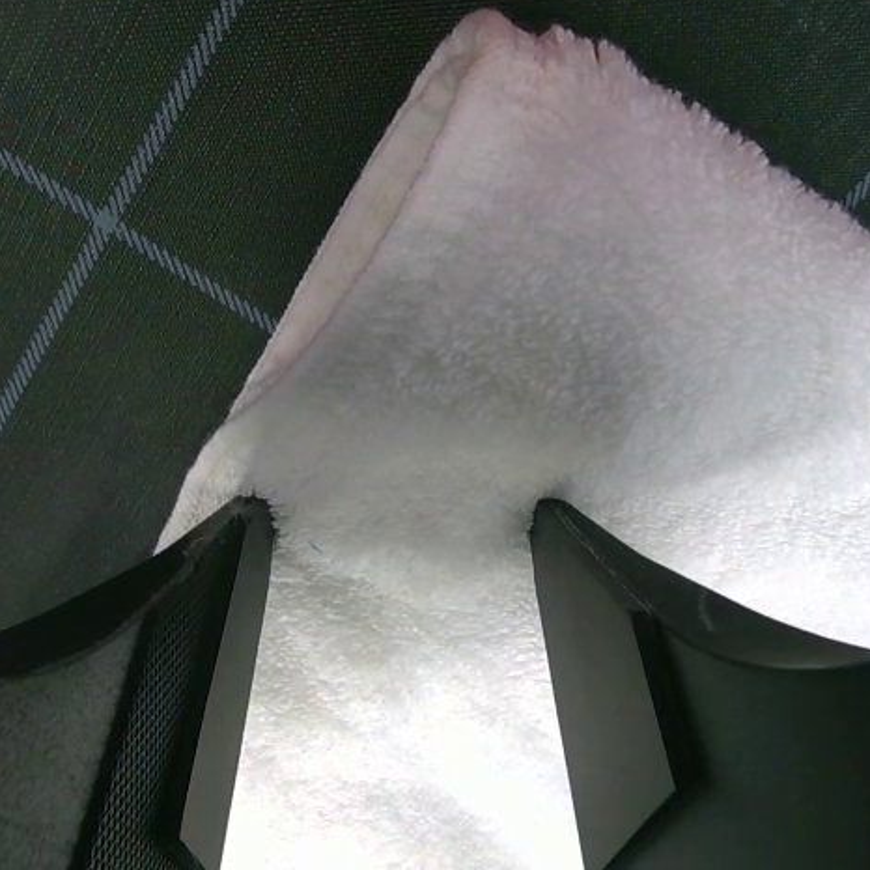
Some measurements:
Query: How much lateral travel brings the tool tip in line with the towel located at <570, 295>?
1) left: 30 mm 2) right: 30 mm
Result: 2)
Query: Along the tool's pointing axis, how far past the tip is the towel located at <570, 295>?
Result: 18 mm
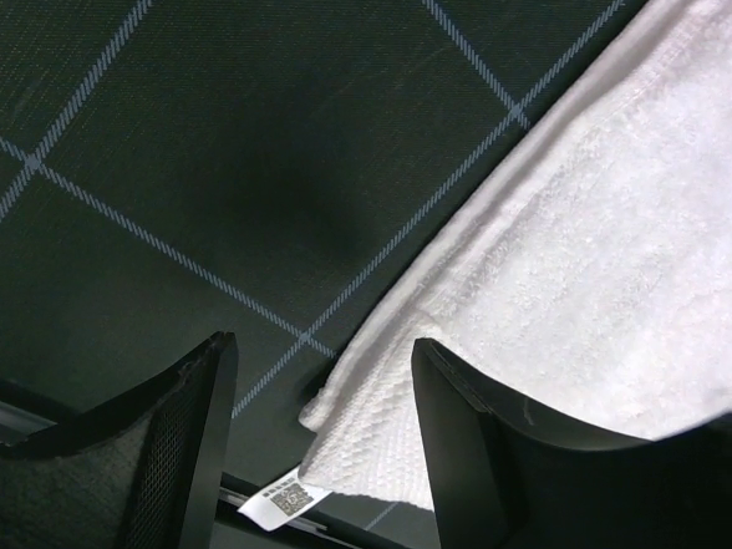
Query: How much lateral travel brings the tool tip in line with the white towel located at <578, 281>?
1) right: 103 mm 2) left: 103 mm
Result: 1)
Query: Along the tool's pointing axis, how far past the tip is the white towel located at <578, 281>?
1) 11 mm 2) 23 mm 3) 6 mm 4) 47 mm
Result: 4)
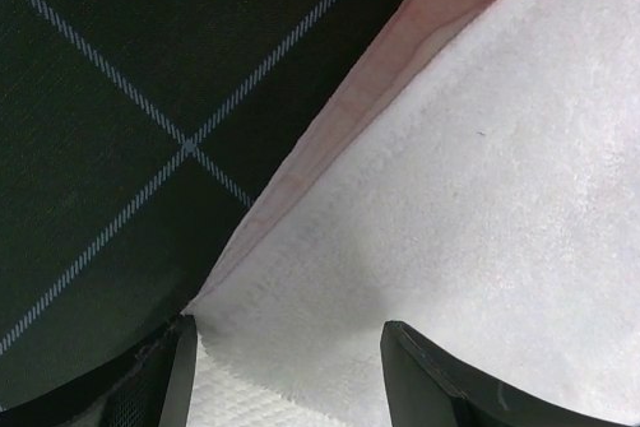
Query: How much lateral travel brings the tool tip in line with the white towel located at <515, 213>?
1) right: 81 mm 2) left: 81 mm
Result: 1)
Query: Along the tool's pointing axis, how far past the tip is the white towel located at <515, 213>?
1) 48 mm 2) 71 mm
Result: 1)
